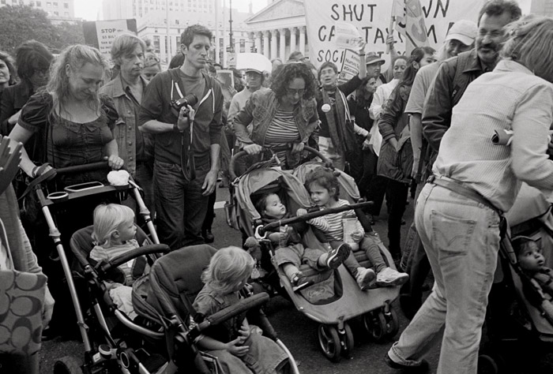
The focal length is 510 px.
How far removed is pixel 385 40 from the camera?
7590 millimetres

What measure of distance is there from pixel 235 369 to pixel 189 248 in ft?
2.40

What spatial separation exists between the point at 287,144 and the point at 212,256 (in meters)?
2.06

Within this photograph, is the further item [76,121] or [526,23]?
[76,121]

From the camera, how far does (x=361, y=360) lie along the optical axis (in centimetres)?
340

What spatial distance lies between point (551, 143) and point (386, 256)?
5.07 ft

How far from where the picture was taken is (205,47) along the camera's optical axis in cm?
421

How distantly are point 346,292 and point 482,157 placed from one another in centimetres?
149

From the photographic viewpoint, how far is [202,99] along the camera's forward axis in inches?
171

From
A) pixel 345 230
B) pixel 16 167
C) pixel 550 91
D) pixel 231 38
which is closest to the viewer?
pixel 16 167

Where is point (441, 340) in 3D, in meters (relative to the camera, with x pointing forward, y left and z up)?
(3.56, -1.15, -1.07)

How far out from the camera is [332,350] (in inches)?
134

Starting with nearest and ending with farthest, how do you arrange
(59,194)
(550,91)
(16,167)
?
(16,167), (550,91), (59,194)

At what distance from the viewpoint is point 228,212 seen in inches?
172

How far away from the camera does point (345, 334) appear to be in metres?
3.37

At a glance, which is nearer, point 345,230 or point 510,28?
point 510,28

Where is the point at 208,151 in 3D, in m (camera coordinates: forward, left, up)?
(4.49, 0.59, 0.31)

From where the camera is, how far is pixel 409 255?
402cm

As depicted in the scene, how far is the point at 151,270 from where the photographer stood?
2703mm

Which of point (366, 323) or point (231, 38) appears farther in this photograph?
point (231, 38)

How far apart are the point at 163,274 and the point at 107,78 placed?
6.40 ft

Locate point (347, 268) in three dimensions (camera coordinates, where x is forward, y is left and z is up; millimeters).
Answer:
(3715, -514, -595)

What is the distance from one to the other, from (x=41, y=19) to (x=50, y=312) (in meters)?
42.7
